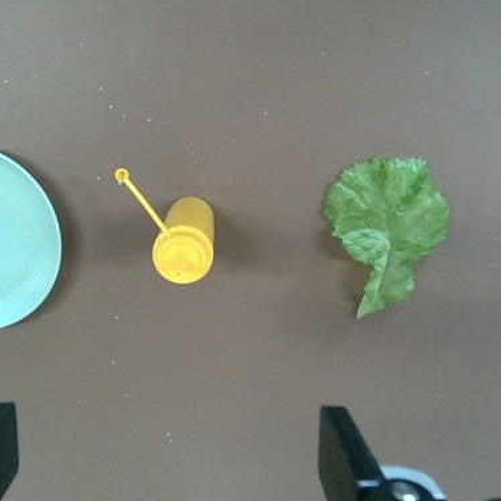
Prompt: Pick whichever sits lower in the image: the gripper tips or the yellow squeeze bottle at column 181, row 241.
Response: the gripper tips

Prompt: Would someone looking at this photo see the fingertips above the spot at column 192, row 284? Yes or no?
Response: no

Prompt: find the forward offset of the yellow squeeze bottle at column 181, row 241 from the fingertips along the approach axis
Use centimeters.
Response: 23.3 centimeters

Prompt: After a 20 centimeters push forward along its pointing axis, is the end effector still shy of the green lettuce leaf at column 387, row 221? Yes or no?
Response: yes

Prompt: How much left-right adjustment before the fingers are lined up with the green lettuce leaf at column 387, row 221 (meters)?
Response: right by 0.197 meters

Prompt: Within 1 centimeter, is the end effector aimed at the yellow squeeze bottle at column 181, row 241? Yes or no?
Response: no

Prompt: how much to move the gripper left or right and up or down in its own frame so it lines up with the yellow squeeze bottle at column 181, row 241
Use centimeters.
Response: left by 0.6 centimeters, then up by 2.4 centimeters

